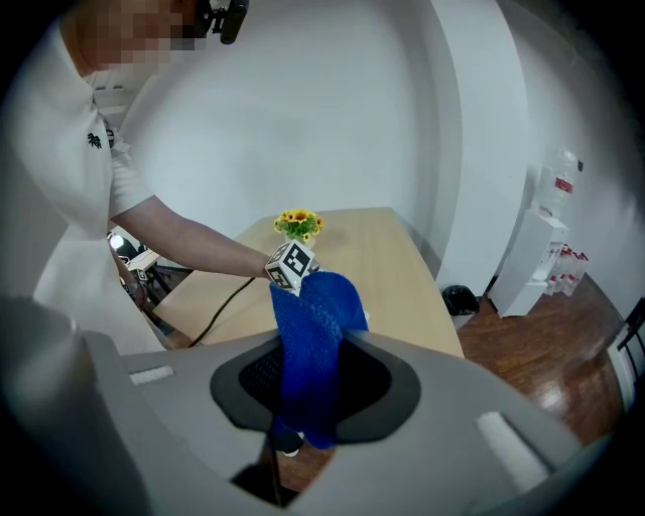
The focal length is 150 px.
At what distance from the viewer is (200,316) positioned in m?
0.375

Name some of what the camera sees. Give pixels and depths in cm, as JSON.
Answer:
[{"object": "cloth", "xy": [309, 347], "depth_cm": 8.1}]

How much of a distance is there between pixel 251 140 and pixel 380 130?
854 millimetres

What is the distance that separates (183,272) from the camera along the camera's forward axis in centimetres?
201.9

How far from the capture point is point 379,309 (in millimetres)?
342

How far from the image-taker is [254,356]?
63mm

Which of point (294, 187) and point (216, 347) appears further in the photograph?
point (294, 187)

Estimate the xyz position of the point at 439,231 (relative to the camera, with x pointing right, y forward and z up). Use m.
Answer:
(0.726, 0.806, 0.138)

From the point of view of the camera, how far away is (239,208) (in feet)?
3.856

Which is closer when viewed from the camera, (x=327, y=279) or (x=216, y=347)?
(x=216, y=347)

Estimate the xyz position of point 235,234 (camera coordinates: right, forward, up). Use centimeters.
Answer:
(-83.1, 133.0, 18.3)

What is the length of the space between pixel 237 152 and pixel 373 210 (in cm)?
107.5

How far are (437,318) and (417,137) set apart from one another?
96.5 cm

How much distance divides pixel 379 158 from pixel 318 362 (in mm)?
1025

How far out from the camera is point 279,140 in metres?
0.850

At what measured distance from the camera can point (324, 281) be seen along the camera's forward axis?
111 millimetres

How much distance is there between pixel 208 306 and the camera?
412 mm

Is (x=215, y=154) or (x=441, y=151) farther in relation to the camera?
(x=215, y=154)
